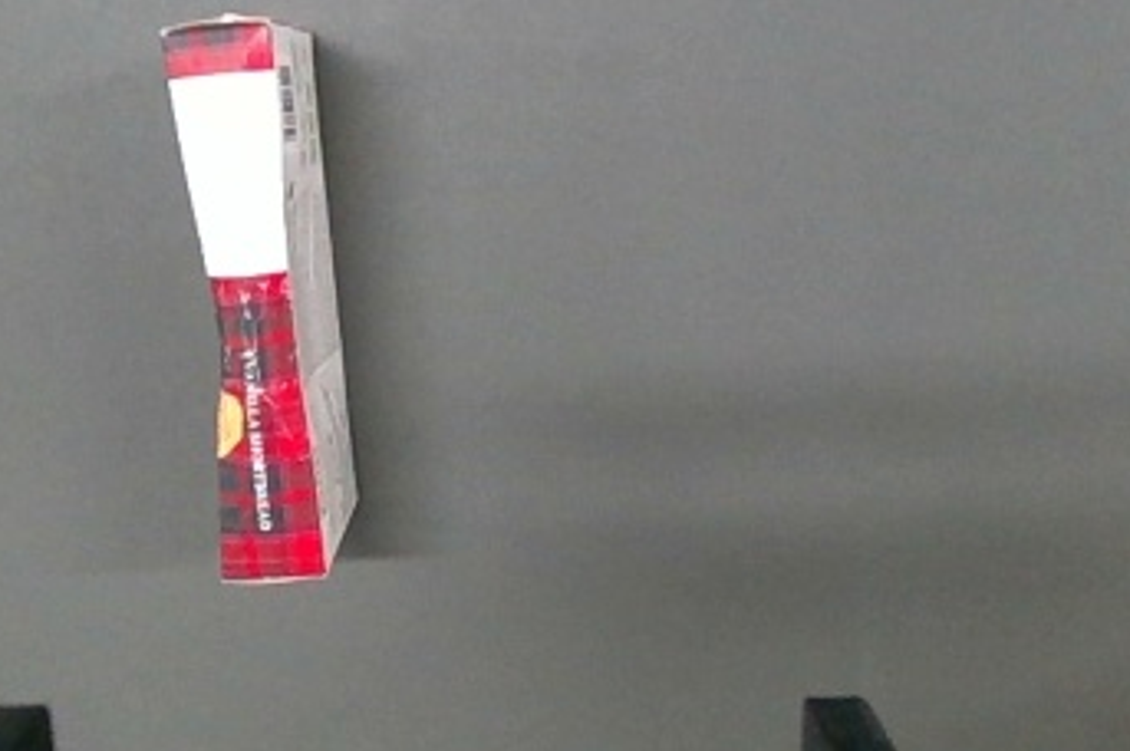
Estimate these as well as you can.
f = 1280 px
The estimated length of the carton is 0.213 m.
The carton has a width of 0.050 m.
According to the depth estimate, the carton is 0.476 m from the camera.
